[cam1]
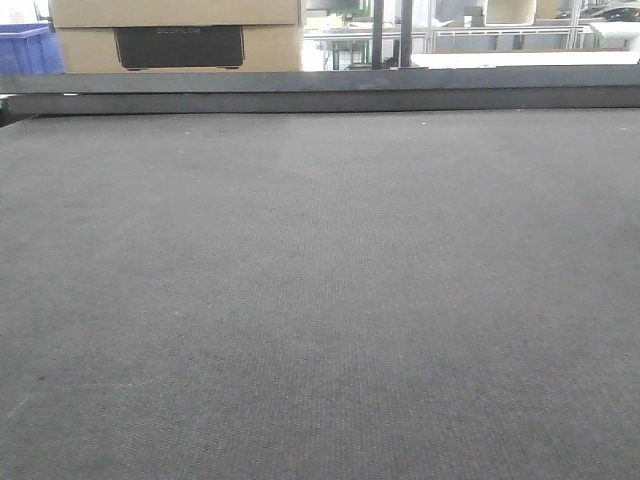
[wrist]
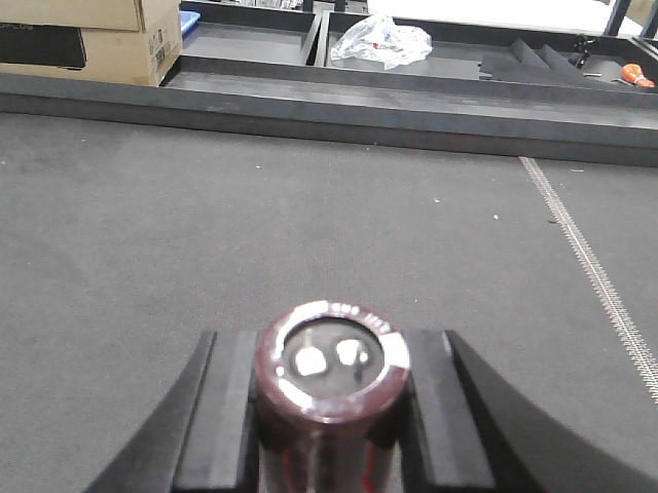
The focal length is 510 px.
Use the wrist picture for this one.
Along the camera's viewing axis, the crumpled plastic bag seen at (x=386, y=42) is 154 centimeters out.
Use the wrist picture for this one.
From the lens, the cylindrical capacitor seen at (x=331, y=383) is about 9 centimeters away.
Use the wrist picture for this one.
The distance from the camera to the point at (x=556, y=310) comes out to 64 centimeters.
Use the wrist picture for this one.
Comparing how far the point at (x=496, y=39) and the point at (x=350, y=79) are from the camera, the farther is the point at (x=496, y=39).
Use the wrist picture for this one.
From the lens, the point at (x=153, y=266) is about 65 centimeters away.
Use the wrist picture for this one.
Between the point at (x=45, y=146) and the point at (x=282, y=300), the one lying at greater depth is the point at (x=45, y=146).
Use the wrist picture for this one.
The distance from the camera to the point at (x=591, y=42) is 172 centimeters.
